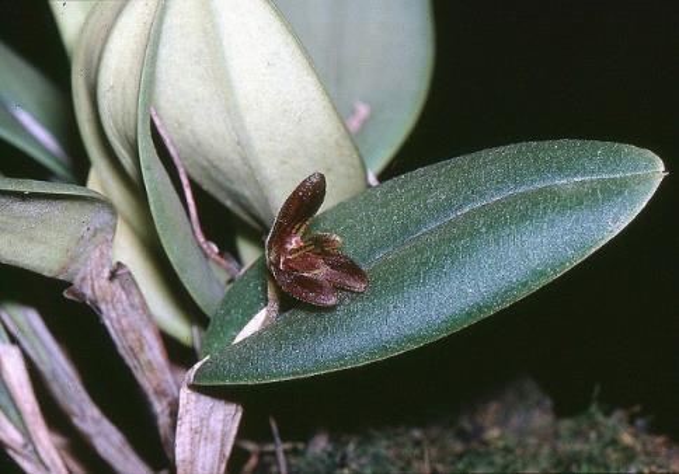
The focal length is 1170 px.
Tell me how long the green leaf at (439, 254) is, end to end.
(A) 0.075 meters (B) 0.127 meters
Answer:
A
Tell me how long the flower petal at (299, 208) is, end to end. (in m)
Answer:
0.014 meters
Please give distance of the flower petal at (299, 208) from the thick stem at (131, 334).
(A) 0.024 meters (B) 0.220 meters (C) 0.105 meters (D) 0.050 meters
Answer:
D
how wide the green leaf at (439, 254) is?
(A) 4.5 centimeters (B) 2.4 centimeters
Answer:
B
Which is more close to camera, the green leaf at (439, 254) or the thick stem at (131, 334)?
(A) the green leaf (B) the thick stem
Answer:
A
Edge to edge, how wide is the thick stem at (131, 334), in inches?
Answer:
0.3 inches
